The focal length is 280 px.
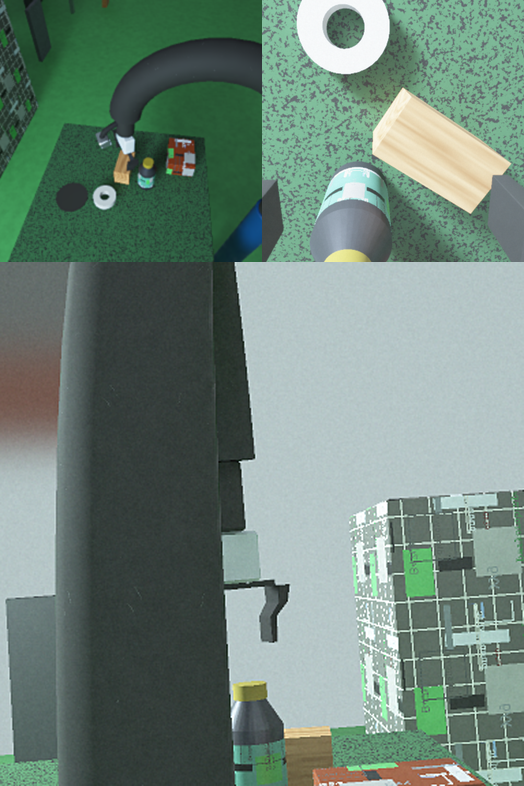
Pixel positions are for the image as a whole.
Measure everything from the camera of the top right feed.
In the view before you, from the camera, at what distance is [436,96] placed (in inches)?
9.62

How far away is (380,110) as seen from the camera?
244 mm

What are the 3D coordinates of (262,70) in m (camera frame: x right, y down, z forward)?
(-0.110, -0.051, 0.229)

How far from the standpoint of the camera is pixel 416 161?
195 mm

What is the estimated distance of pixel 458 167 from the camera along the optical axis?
0.651 ft

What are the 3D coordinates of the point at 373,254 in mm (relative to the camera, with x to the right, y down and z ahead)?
(-12, 74, 164)

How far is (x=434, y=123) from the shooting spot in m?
0.189

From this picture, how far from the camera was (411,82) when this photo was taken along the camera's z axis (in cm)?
24.0

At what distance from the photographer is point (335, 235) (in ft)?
0.538

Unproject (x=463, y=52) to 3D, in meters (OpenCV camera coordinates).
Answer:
(0.060, -0.066, 0.236)

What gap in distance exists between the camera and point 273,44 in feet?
0.737

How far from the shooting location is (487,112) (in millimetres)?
251
